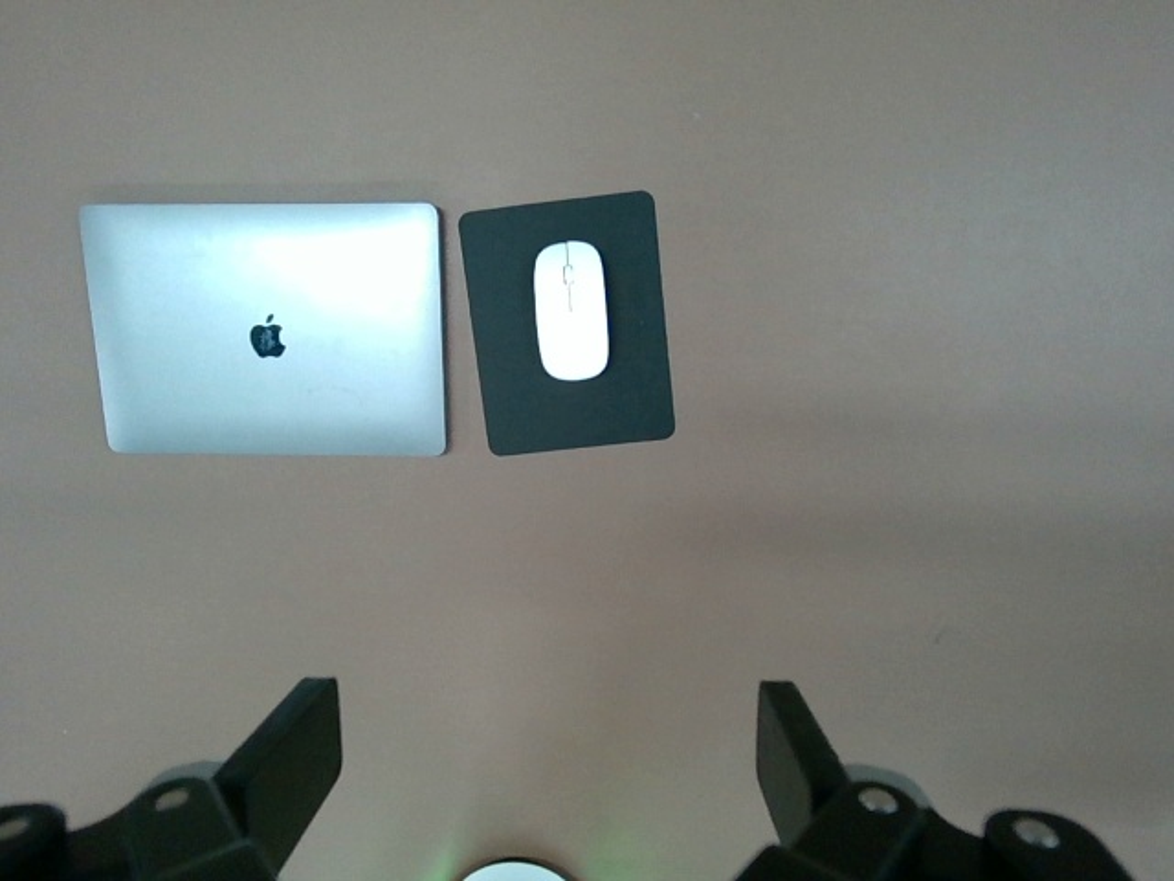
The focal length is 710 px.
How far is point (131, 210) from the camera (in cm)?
59.3
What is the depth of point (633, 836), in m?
0.69
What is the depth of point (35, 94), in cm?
58.1
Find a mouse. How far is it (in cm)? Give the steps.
Pixel: (569, 267)
Endpoints: (567, 241), (574, 380)
Apparent size = sqrt((574 - 567)^2 + (380 - 241)^2) = 139 px
True size: about 11.5 cm
Depth = focal length * true size / apparent size = 710 * 11.5 / 139 = 58.7 cm
